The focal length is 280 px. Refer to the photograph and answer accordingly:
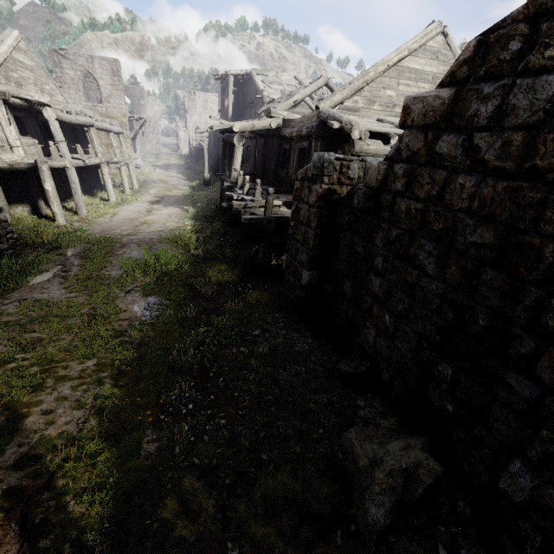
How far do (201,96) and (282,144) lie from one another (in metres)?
50.3

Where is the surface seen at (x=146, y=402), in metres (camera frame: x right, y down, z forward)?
(-1.90, 1.82, 4.04)

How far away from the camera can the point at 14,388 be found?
4035 millimetres

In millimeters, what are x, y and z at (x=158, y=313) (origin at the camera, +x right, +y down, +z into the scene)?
(-2593, 807, 6078)

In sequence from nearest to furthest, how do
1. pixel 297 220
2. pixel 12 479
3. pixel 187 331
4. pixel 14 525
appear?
pixel 14 525 < pixel 12 479 < pixel 187 331 < pixel 297 220

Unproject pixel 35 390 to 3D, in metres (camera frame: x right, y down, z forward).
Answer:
(-3.55, 1.67, 4.06)

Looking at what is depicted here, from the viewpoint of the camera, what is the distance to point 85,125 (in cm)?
1661

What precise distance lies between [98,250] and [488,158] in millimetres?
10410

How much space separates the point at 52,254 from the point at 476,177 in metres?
11.0

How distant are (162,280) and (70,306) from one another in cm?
224

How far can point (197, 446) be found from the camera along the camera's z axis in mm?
3611

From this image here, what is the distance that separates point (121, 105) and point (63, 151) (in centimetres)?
2132

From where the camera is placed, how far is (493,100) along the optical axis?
2678 millimetres

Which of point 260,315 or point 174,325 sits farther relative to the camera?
point 260,315

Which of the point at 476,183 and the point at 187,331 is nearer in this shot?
the point at 476,183

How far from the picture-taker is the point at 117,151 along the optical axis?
21750 millimetres

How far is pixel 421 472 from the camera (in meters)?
3.12

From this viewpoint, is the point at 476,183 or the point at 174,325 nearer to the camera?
the point at 476,183

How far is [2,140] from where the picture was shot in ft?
43.6

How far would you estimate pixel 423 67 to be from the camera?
10.2 meters

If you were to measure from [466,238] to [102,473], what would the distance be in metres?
4.83

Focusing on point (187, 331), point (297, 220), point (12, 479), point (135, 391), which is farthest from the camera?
point (297, 220)

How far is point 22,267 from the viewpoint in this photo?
7.49 m
